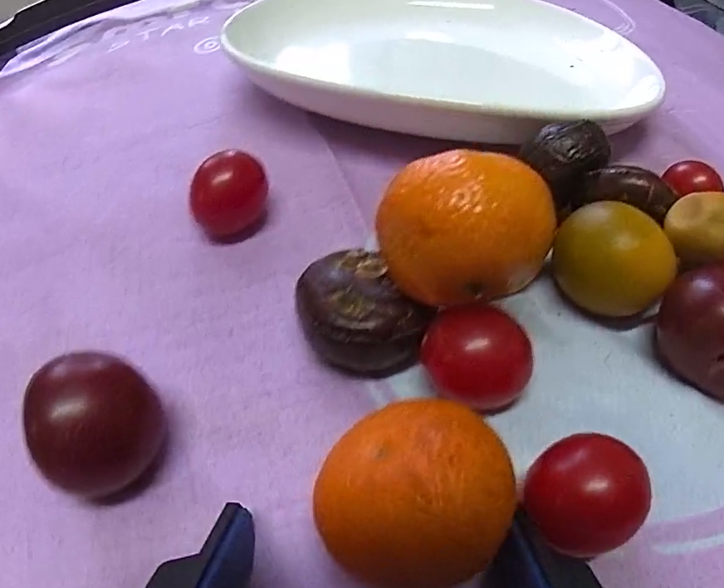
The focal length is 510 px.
(1) In terms of depth, which comes first from the camera: point [334, 438] or the mandarin at [416, 492]?
Solution: The mandarin at [416, 492].
(2) Compare the depth of point [548, 306] and the tomato at [587, 492]; which is closer to the camera?
Solution: It looks like the tomato at [587, 492] is nearer.
(3) Is point [290, 191] nearer the camera than point [692, 363], or is it the reverse?
Solution: Point [692, 363] is closest.
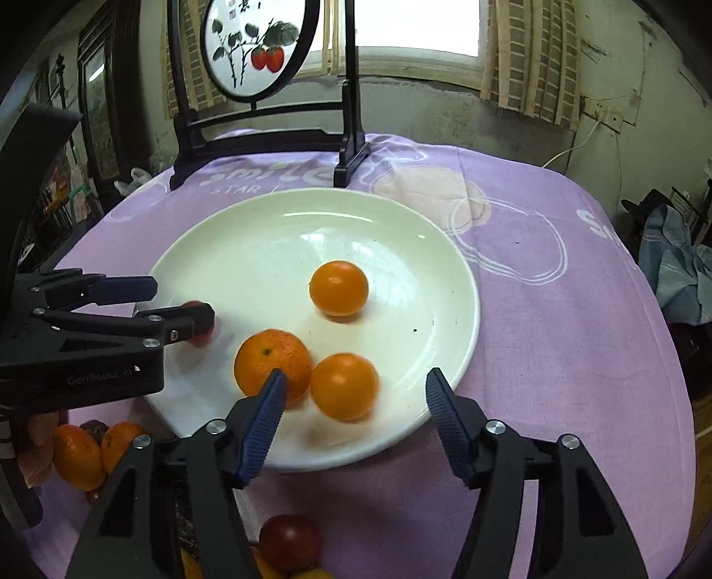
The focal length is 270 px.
(4) In terms of depth, which comes first from the camera: the smooth orange fruit at [345, 386] or the white plate at [249, 241]?
Solution: The smooth orange fruit.
(5) Compare the depth of point [419, 120] and point [299, 467]; which is closer to the camera?
Solution: It looks like point [299, 467] is nearer.
(6) Is point [213, 346] nearer the camera than point [526, 493], or is it the reverse?
Solution: Point [526, 493] is closest.
